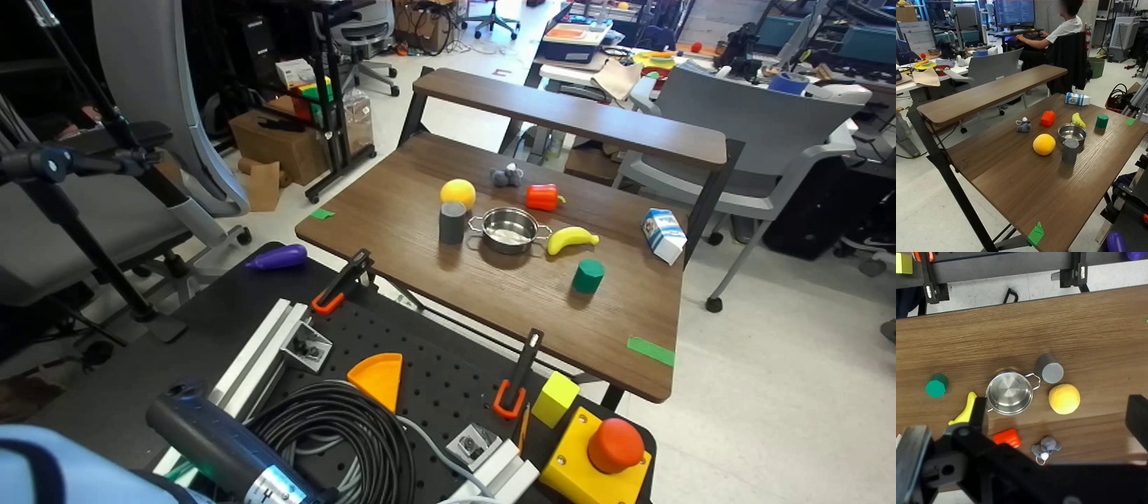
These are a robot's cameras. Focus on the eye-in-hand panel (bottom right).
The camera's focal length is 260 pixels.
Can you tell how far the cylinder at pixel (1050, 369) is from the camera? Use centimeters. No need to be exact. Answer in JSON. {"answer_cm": 50}
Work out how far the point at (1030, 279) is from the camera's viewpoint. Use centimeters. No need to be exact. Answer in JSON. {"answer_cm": 115}
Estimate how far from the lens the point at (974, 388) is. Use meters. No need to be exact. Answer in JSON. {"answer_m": 0.57}
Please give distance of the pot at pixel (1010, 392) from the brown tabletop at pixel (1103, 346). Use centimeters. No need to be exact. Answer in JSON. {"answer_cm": 23}
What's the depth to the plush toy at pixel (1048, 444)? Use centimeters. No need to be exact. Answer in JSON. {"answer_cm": 61}
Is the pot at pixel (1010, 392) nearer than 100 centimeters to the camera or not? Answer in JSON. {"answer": true}
